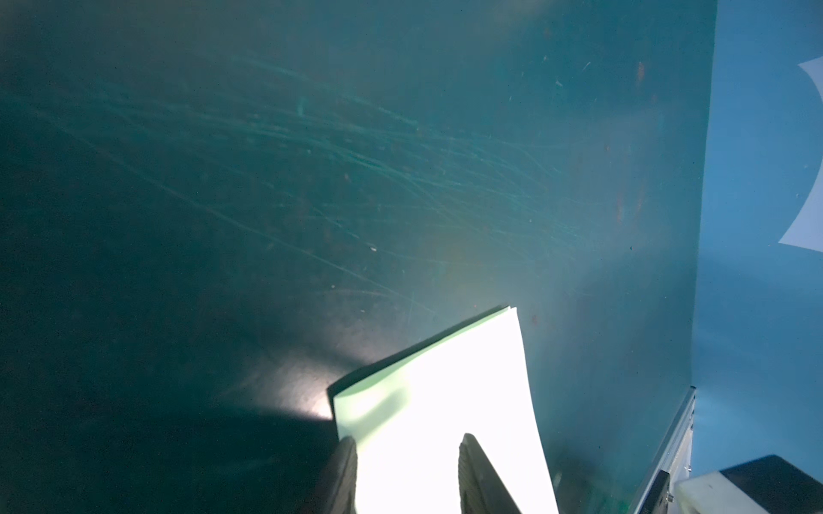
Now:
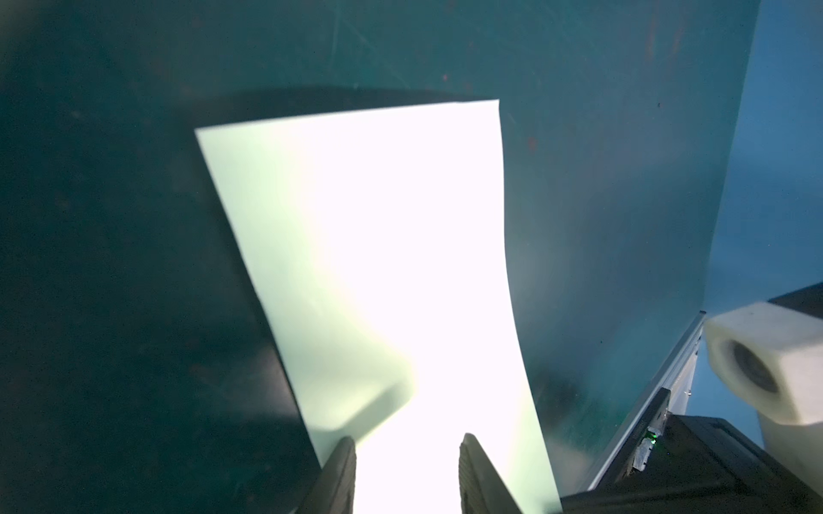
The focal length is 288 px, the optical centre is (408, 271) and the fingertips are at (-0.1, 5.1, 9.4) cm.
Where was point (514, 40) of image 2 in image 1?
[521, 259]
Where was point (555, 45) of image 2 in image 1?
[549, 248]
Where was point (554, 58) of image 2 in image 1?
[549, 256]
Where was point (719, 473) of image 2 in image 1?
out of view
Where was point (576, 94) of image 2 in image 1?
[567, 271]
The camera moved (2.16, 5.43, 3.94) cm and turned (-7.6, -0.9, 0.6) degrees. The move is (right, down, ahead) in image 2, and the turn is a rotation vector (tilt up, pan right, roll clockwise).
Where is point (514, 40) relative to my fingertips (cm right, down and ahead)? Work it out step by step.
In image 1: (521, 259)
Lens distortion: small
Corrected for the turn = (521, 259) rotated by (7.6, 0.9, -0.6) degrees = (528, 219)
Disparity in y = 219 - 40 = 179 px
Pixels from centre = 219 - 271 = -52 px
Depth = (focal length * move down - pixels from centre * move ahead) / disparity = (288 * 5.43 - (-52) * 3.94) / 179 = (1563.84 - (-204.88)) / 179 = 1768.72 / 179 = 9.9 cm
Right of the camera ~ 3.6 cm
Down from the camera ~ -7.5 cm
Offset = (right, down, depth) - fingertips = (3.6, -7.5, 9.9) - (-0.1, 5.1, 9.4) = (3.7, -12.6, 0.5) cm
If I closed now, would that point be between the fingertips? no
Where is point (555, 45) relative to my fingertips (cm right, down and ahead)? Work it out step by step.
In image 1: (549, 248)
Lens distortion: small
Corrected for the turn = (549, 248) rotated by (7.6, 0.9, -0.6) degrees = (557, 207)
Disparity in y = 207 - 45 = 162 px
Pixels from centre = 207 - 271 = -64 px
Depth = (focal length * move down - pixels from centre * move ahead) / disparity = (288 * 5.43 - (-64) * 3.94) / 162 = (1563.84 - (-252.16)) / 162 = 1816 / 162 = 11.2 cm
Right of the camera ~ 5.8 cm
Down from the camera ~ -8.3 cm
Offset = (right, down, depth) - fingertips = (5.8, -8.3, 11.2) - (-0.1, 5.1, 9.4) = (5.9, -13.4, 1.8) cm
If I closed now, would that point be between the fingertips? no
